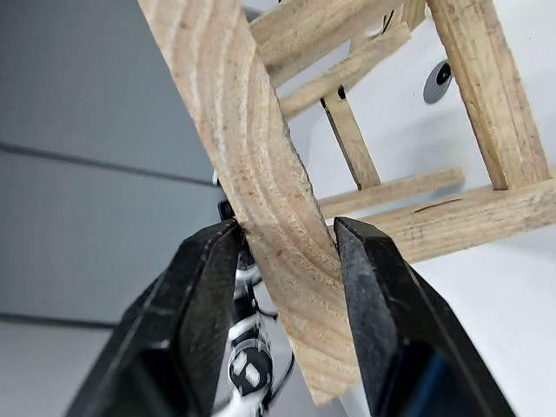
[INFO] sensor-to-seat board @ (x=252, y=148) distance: 94 millimetres.
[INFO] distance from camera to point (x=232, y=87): 91 millimetres.
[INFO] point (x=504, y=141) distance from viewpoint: 124 millimetres.
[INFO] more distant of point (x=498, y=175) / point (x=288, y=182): Point (x=498, y=175).
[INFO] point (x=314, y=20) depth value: 118 millimetres.
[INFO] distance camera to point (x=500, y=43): 116 millimetres.
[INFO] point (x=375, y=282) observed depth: 61 millimetres.
